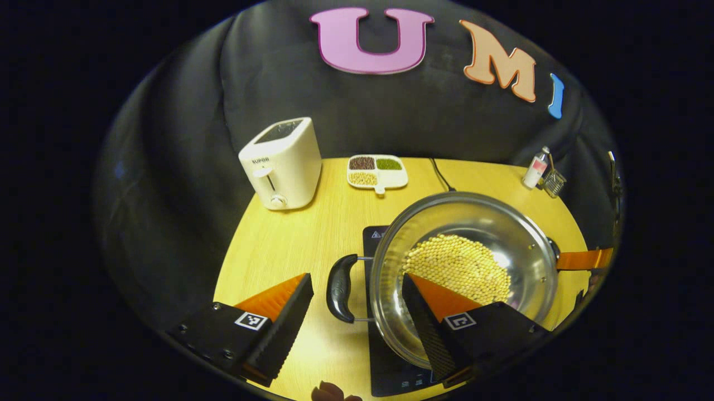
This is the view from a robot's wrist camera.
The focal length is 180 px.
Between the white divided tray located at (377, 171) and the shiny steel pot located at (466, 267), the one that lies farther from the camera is the white divided tray.
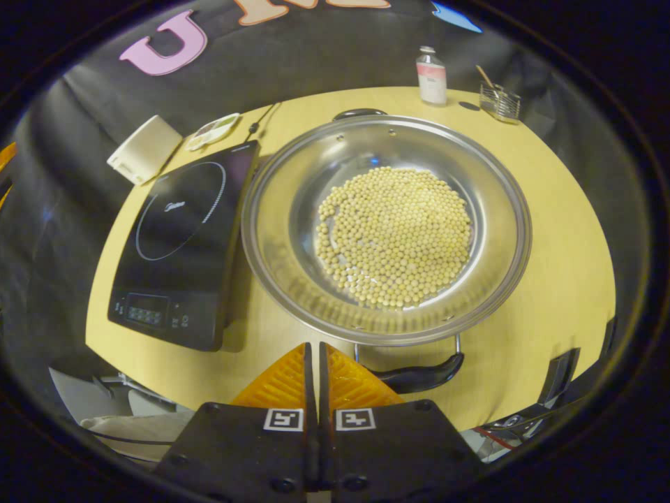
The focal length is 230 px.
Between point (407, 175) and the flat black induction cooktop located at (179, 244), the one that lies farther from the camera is point (407, 175).
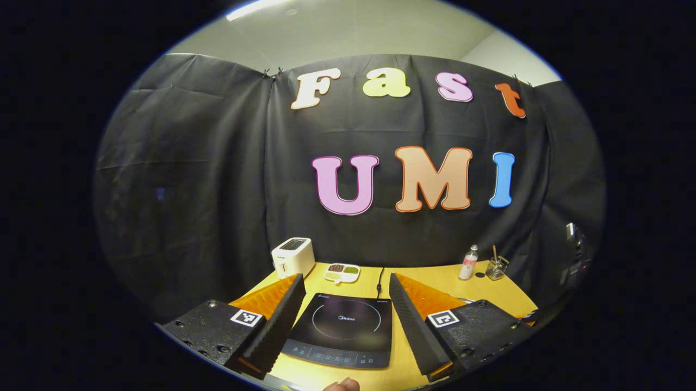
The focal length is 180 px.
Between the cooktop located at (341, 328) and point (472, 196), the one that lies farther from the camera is point (472, 196).
